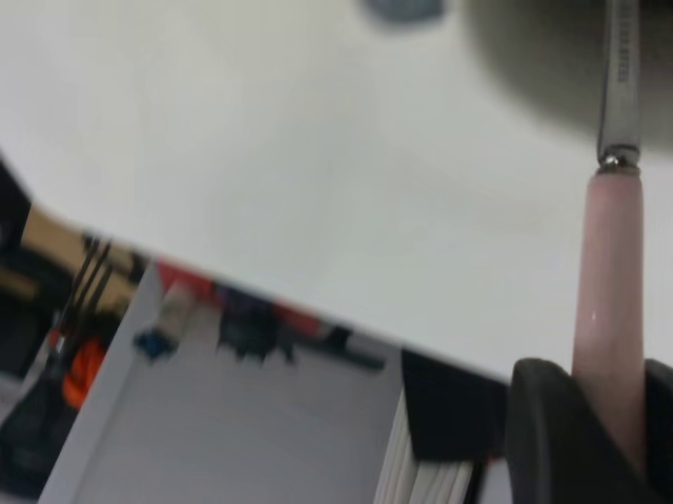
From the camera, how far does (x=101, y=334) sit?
11.241 feet

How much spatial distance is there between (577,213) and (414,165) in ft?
0.292

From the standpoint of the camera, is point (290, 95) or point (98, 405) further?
point (98, 405)

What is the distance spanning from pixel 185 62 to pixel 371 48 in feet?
0.353

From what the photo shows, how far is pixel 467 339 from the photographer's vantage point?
1.875ft

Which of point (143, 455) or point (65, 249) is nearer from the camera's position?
point (143, 455)

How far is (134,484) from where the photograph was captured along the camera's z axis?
1.445 metres

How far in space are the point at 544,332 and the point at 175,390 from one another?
1183 millimetres

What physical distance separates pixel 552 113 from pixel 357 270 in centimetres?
25.5

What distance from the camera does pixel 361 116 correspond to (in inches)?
12.69

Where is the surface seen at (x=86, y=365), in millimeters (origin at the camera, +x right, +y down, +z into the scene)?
(-1333, 552, 3372)

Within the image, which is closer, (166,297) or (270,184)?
(270,184)

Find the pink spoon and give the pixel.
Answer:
(612, 273)

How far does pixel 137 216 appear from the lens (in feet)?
1.841

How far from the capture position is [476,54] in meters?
0.259

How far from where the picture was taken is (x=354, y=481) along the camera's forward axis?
1470mm

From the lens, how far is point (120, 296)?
356.9 cm

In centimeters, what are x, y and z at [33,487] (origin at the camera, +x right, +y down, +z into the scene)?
(-161.0, 118.6, 337.3)
